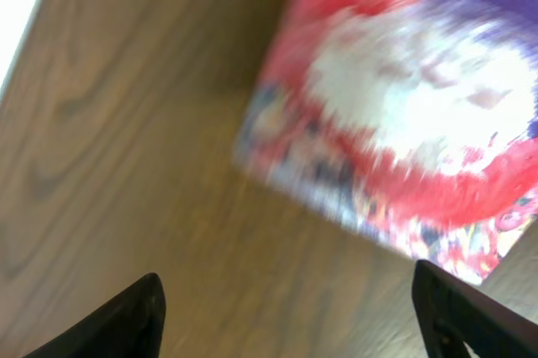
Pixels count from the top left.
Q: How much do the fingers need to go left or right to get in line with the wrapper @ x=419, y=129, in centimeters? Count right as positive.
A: +5.3
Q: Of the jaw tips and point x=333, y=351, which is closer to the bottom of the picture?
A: point x=333, y=351
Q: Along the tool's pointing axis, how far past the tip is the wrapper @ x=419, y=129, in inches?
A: 1.8
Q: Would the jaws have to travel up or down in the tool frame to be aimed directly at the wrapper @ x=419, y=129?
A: up
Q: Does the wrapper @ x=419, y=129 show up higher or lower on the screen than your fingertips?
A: higher
